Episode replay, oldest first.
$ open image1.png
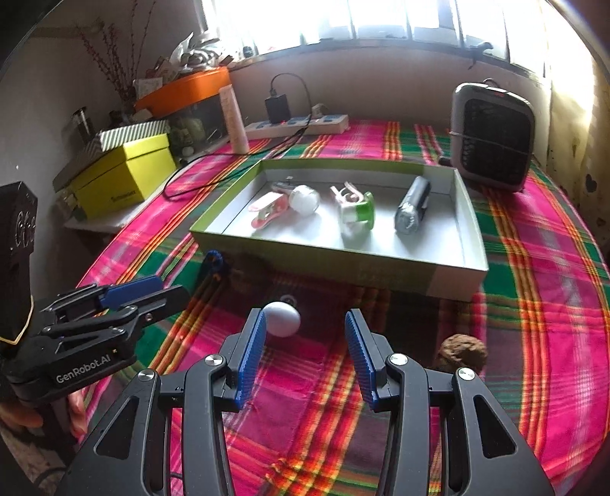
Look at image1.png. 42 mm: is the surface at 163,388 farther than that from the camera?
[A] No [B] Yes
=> B
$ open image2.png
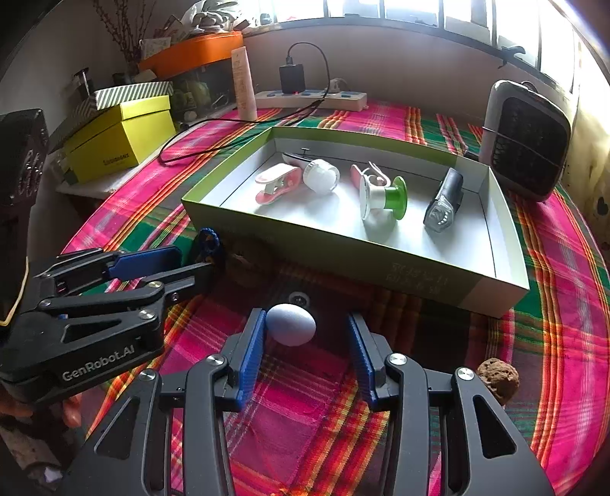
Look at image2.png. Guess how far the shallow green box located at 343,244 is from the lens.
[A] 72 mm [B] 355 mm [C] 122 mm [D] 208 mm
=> C
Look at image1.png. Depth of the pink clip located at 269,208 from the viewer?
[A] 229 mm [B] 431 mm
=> A
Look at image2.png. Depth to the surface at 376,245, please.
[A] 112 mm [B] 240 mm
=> A
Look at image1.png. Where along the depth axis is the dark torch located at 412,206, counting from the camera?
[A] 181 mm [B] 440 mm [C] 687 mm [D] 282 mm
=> A
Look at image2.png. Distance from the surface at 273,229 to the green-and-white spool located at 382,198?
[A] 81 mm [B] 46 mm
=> A
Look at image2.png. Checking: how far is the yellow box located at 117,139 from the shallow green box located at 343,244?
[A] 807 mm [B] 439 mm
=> B
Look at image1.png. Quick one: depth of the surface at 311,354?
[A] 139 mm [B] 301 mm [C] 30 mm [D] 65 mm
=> A
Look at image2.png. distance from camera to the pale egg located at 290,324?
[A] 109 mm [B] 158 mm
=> A
